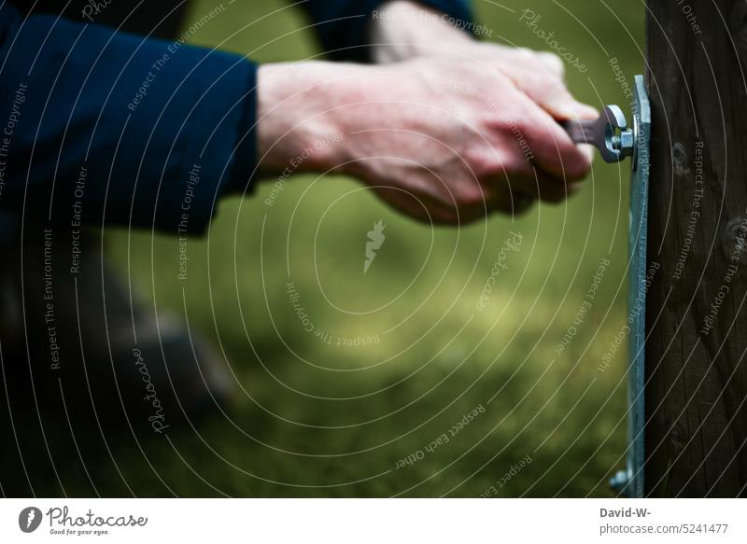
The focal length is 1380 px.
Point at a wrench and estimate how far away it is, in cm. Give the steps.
Location: (604, 133)
Opposite edges: (561, 122), (634, 142)
Span in pixels = √((634 - 561)² + (142 - 122)²) = 76 px
Physical span ≈ 3.6 cm
Distance from the camera = focal length × physical span / span in pixels = 1380 × 3.6 / 76 = 65.4 cm
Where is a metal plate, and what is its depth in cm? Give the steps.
Location: (638, 296)
Opposite edges: (634, 494), (641, 76)
Span in pixels = √((641 - 634)² + (494 - 76)²) = 418 px
Physical span ≈ 20.0 cm
Distance from the camera = focal length × physical span / span in pixels = 1380 × 20.0 / 418 = 66.0 cm
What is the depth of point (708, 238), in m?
0.644
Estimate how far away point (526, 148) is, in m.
0.717
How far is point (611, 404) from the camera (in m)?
0.962
